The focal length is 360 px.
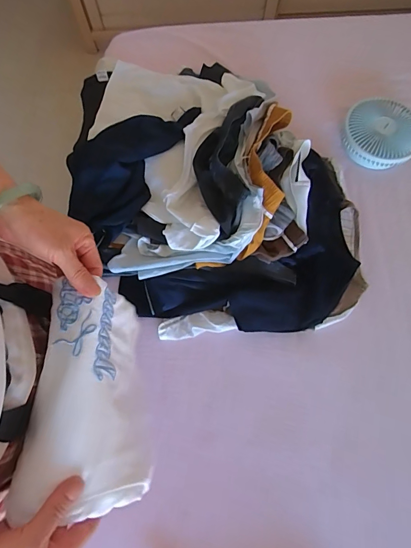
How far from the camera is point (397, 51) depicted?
38.87 inches

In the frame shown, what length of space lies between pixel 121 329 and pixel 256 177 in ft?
1.491

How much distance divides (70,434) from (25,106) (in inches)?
67.78

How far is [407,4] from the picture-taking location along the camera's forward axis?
1307 mm

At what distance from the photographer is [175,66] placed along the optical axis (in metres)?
0.951

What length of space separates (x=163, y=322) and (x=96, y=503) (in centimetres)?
44.5

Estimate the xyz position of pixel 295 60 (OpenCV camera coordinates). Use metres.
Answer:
(0.259, -0.611, 0.992)

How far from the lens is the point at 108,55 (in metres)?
0.977

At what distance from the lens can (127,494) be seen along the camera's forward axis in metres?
0.392

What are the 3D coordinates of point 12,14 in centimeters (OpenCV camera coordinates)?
(-95.1, -127.7, 160.3)

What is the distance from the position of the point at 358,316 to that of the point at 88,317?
68.0 centimetres

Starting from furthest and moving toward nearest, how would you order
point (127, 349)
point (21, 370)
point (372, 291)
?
1. point (372, 291)
2. point (127, 349)
3. point (21, 370)

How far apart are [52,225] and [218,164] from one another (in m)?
0.507

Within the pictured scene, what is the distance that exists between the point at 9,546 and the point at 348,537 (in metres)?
0.669

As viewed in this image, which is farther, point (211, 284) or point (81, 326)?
point (211, 284)

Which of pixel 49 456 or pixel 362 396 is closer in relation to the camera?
pixel 49 456

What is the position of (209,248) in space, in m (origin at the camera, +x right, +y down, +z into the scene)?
(0.008, -0.057, 0.774)

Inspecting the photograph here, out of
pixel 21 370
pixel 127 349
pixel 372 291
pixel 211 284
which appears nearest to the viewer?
pixel 21 370

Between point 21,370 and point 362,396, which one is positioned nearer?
point 21,370

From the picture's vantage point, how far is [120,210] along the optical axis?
30.41 inches

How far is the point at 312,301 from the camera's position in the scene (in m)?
0.810

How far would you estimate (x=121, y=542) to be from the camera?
721 mm

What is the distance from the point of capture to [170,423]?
801mm
